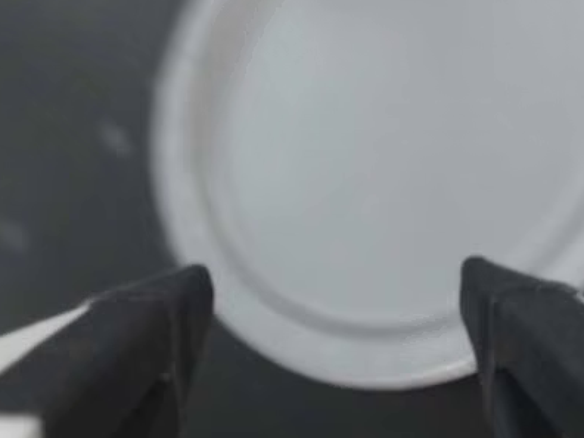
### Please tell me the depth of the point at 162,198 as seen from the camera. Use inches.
19.3 inches

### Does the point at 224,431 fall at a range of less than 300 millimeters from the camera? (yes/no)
no

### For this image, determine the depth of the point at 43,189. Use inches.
21.5 inches

